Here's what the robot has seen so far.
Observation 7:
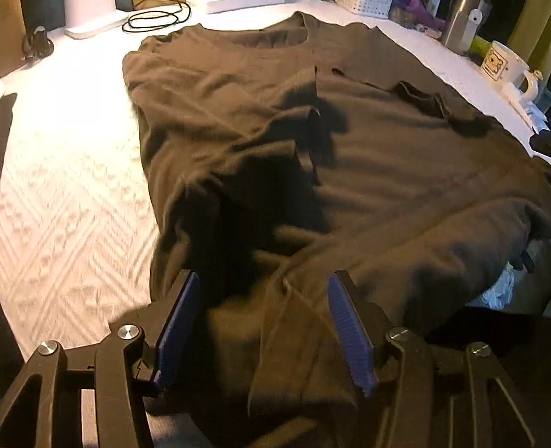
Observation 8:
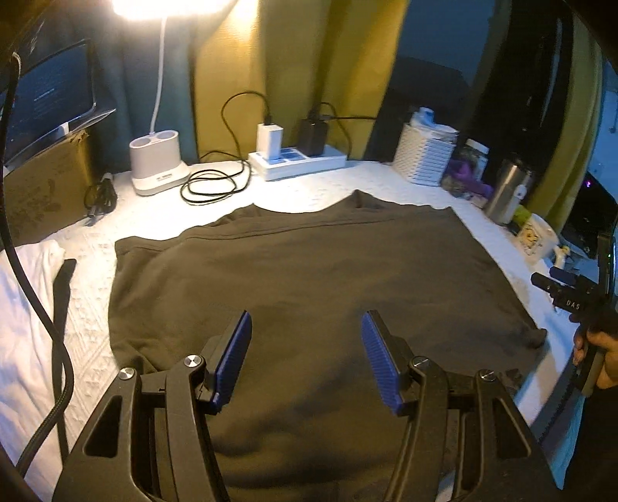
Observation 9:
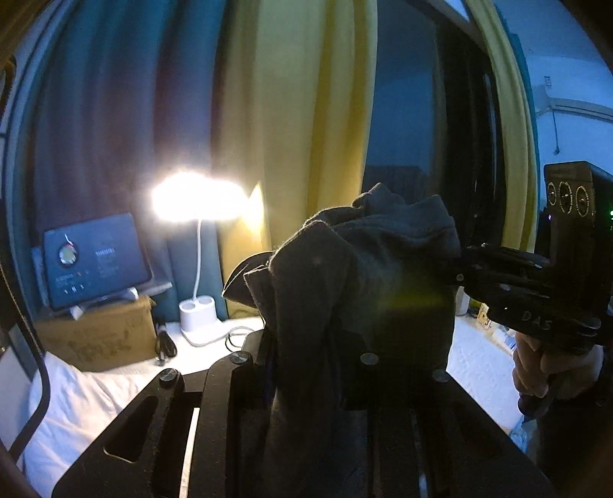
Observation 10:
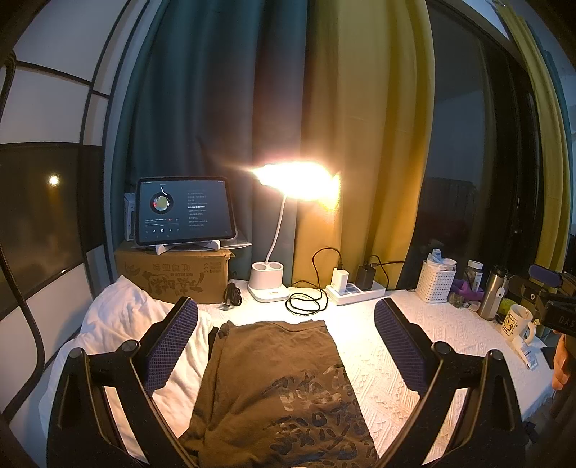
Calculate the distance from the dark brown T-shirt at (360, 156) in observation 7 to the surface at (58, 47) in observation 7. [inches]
17.7 inches.

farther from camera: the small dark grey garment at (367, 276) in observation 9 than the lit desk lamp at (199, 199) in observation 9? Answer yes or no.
No.

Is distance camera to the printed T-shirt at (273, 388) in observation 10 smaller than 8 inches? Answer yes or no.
No.

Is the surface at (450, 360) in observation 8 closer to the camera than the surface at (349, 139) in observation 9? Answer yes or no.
Yes.

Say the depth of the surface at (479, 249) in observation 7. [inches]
6.6 inches.

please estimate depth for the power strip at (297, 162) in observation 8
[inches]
15.5 inches.

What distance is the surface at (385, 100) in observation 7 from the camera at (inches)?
11.2 inches.

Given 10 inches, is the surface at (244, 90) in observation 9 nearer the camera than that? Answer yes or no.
No.

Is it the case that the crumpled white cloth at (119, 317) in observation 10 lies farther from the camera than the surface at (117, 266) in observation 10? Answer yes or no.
No.

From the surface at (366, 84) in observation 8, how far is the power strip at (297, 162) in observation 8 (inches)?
8.1 inches.

